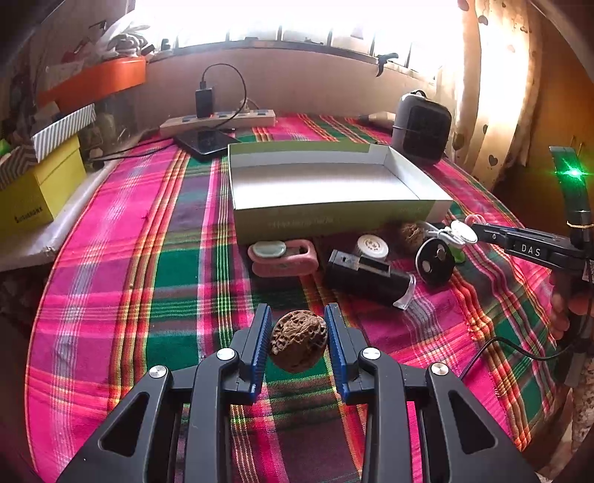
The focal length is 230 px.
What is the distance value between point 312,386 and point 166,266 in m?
0.14

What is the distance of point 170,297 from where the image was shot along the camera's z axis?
5.79 inches

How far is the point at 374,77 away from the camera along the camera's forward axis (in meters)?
0.52

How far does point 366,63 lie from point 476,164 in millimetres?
659

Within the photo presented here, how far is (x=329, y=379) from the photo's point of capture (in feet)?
0.39

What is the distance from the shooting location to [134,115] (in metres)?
0.41

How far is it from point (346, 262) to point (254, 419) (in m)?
0.12

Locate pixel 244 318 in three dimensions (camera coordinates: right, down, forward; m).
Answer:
(-0.034, 0.043, 0.142)

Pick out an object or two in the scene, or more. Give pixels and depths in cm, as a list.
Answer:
- black disc (434,260): 17.4 cm
- white cap (371,245): 17.6 cm
- open box (316,223): 19.3 cm
- brown walnut (299,340): 9.7 cm
- power strip (218,118): 40.0 cm

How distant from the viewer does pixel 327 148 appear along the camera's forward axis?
0.974 feet

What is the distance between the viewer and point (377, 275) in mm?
150

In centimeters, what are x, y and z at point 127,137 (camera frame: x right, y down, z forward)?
(-42.0, -28.5, 39.8)

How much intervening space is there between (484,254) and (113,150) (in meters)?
0.70

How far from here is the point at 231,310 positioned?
14.6cm

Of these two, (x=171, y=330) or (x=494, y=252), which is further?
(x=494, y=252)

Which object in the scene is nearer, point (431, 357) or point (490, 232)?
point (431, 357)

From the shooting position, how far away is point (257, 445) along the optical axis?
88 millimetres
